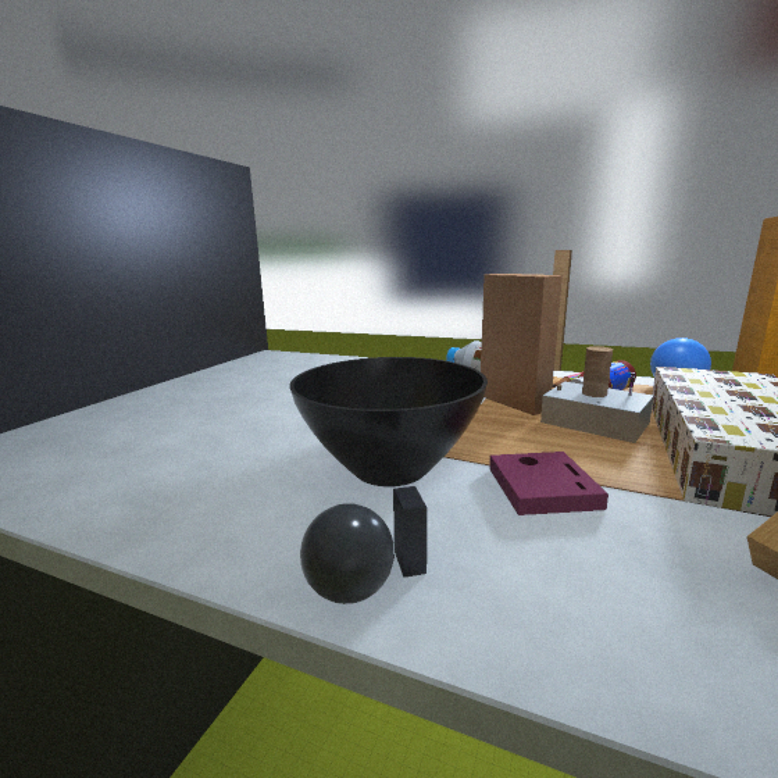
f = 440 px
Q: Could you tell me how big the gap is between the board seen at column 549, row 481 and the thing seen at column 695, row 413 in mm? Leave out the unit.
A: 68
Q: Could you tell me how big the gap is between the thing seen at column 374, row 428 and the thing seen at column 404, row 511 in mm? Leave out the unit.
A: 46
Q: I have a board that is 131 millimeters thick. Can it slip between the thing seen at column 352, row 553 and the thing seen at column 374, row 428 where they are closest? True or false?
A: false
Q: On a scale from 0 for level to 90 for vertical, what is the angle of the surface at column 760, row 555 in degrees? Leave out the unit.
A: 63
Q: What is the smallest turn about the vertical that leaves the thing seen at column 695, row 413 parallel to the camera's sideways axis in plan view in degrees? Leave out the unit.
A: 66
